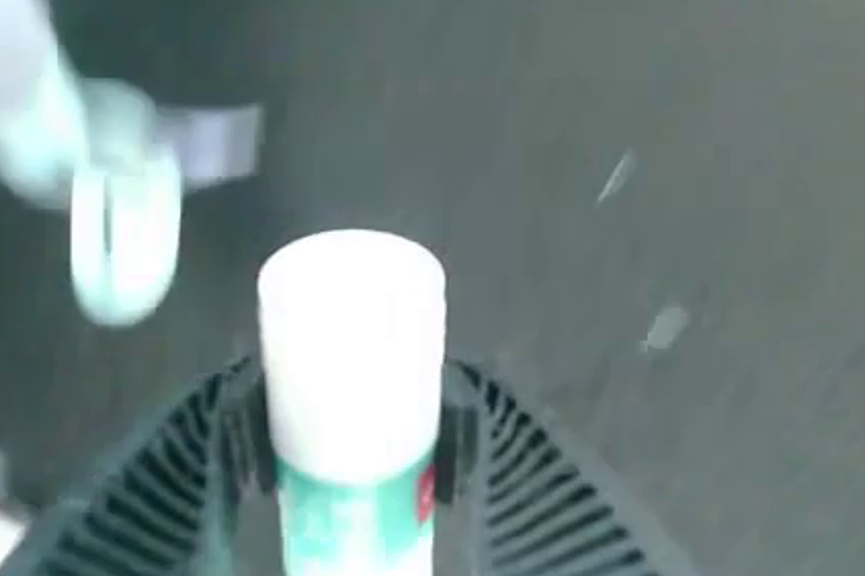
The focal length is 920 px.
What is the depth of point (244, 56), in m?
0.268
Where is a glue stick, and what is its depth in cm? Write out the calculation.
Pixel: (378, 410)
Opposite edges: (279, 481), (433, 481)
Size in pixels = 433 − 279 = 154 px
Actual size ≈ 2.0 cm
Depth = focal length × actual size ÷ size in pixels = 920 × 2.0 ÷ 154 = 11.9 cm
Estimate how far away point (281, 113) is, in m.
0.268
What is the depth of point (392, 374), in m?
0.111
